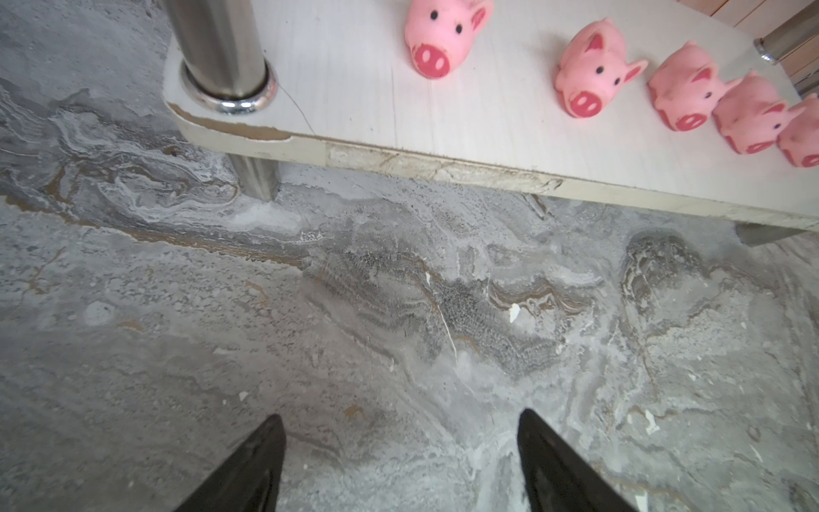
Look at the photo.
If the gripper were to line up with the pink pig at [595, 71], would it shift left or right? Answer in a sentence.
The side of the gripper that the pink pig at [595, 71] is on is the right.
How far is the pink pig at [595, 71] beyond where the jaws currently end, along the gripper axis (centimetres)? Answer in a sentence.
The gripper's remaining advance to be level with the pink pig at [595, 71] is 10 cm.
